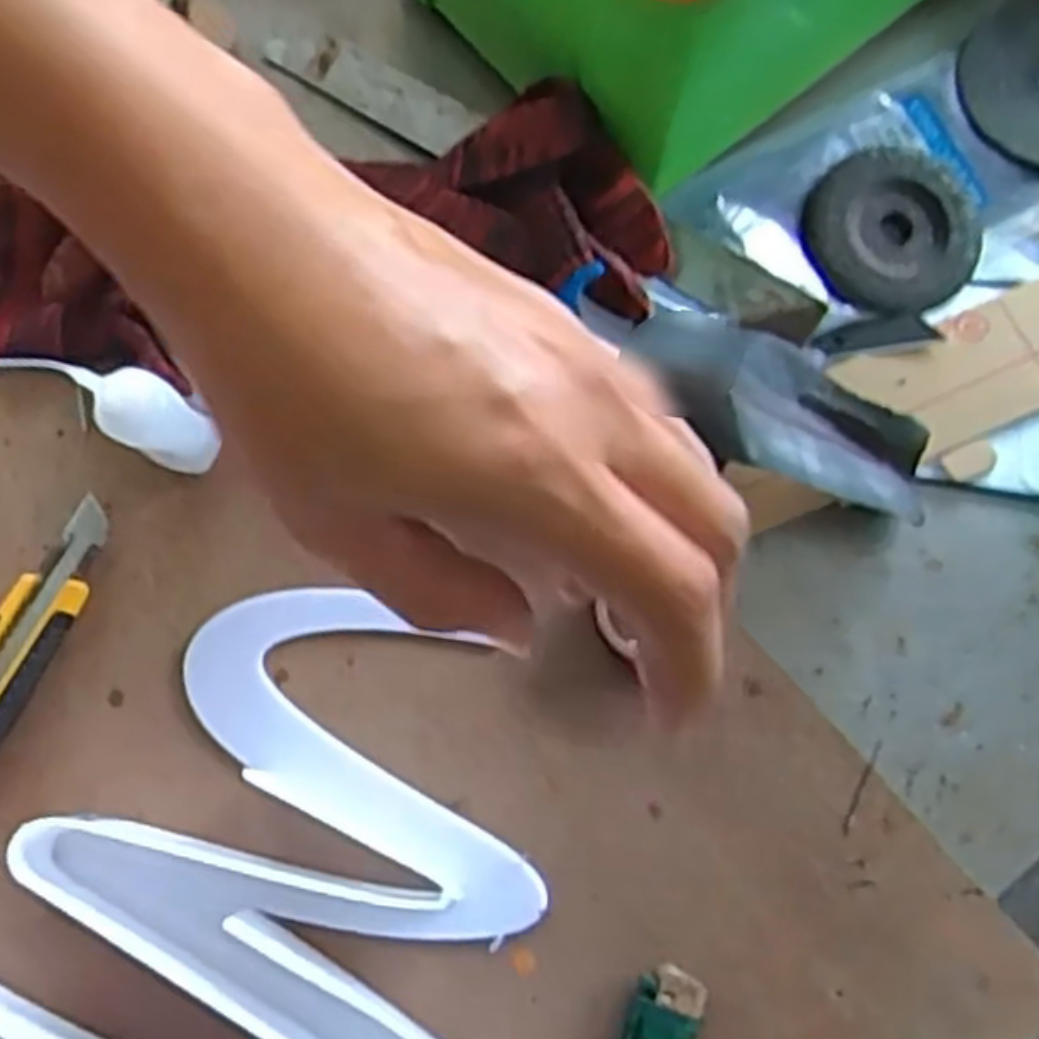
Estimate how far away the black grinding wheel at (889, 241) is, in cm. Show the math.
Edges: (797, 231), (982, 231)
Actual span: about 8.2 cm
Span in the image = 982 - 797 = 185 px
Focal length: about 1130 px
Distance = focal length * actual span / span in the image = 1130 * 8.2 / 185 = 50.1 cm
